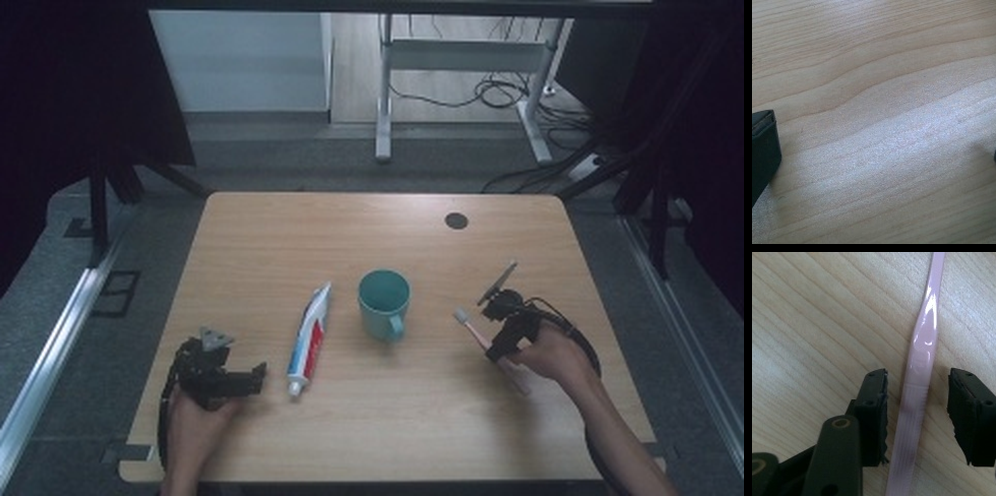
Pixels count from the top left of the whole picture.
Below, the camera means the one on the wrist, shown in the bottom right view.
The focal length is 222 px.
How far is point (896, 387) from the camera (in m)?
0.119
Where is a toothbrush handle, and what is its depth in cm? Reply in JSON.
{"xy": [927, 318], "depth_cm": 10.9}
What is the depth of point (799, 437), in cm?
12.7
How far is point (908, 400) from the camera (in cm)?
11.6
